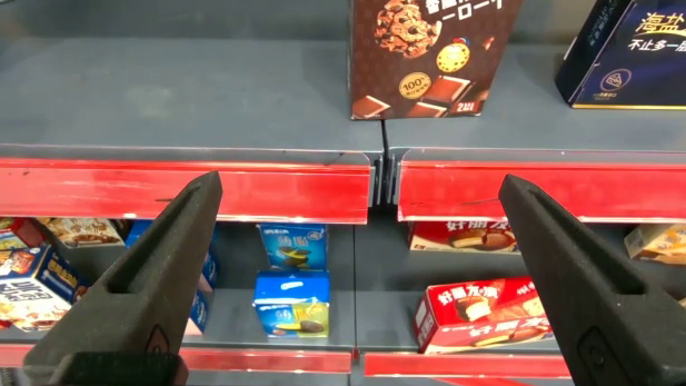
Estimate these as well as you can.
Find the depth of the brown cookie box at pixel x=435, y=51. (Unit: mm) Just the number.

226

Distance, the point at x=33, y=56 to the brown cookie box at pixel x=435, y=51? (Unit: mm) Just the number.

334

Give me the depth of the point at x=418, y=260. (Unit: mm) Just the number.

664

Which one is closer to the lens, the point at x=133, y=154 or the point at x=220, y=362, in this image?

point at x=133, y=154

How far is it from the point at x=606, y=33 over to the point at x=358, y=78? (Unit: mm) Just the number.

168

